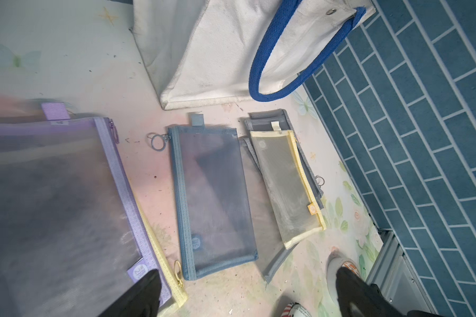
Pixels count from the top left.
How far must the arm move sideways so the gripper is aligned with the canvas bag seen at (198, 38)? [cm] left: 6.0 cm
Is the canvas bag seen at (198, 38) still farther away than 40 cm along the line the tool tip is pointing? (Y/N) N
